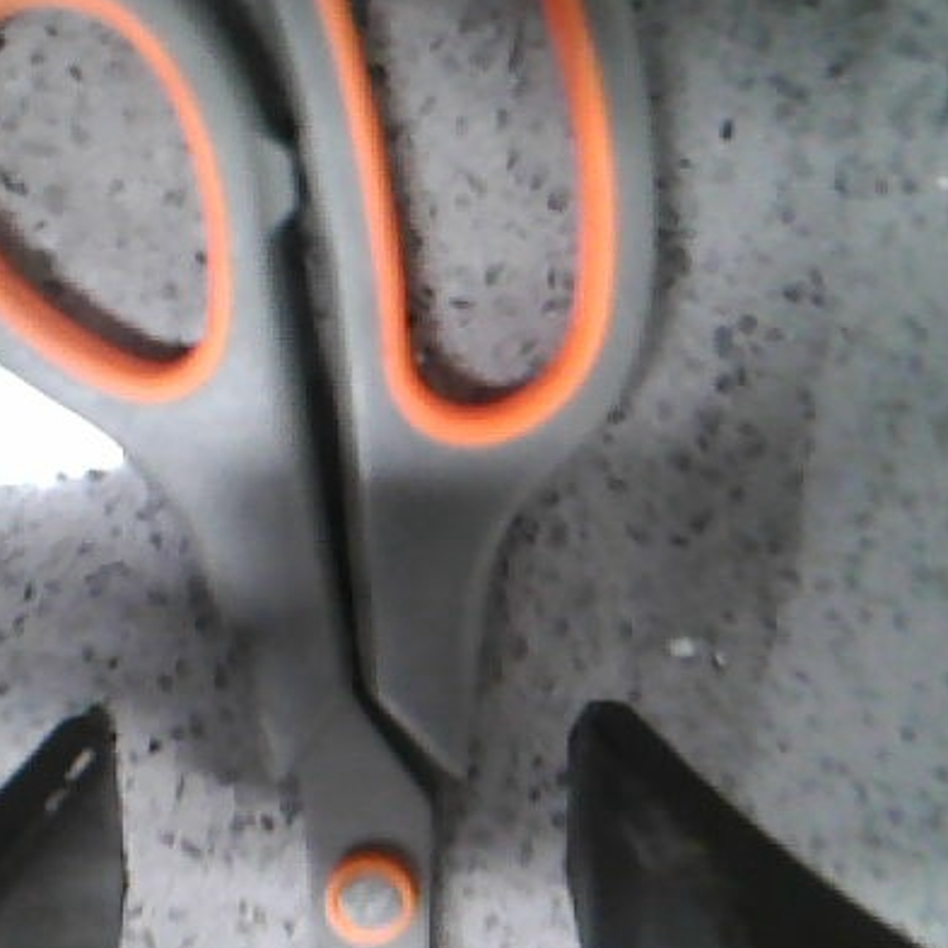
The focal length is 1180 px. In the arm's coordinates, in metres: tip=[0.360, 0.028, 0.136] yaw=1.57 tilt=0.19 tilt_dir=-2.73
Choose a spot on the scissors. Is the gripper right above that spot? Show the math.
Scissors: pixel (346, 495)
Spot straight below the gripper: (358, 729)
Offset right in the image: about -0.001 m
Offset up in the image: about 0.028 m
Image right, in the arm's axes = (cos(yaw), sin(yaw)) = (cos(1.57), sin(1.57)) = (0.001, 1.000)
Image up, in the arm's axes = (-sin(yaw), cos(yaw)) = (-1.000, 0.001)
Move = offset right * image right + offset up * image up = -0.001 * (0.001, 1.000) + 0.028 * (-1.000, 0.001) = (-0.028, -0.001) m
New position = tip + move = (0.360, 0.028) + (-0.028, -0.001) = (0.332, 0.027) m
Distance to move = sqrt((-0.028)^2 + (-0.001)^2) = 0.028 m
Lined up (within 0.02 m)? 0.028 >= 0.02, so no
